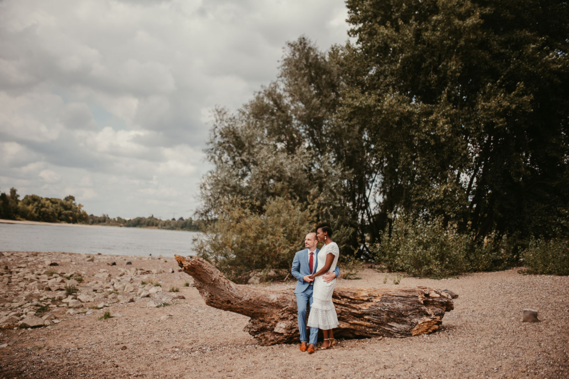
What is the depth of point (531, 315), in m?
6.363
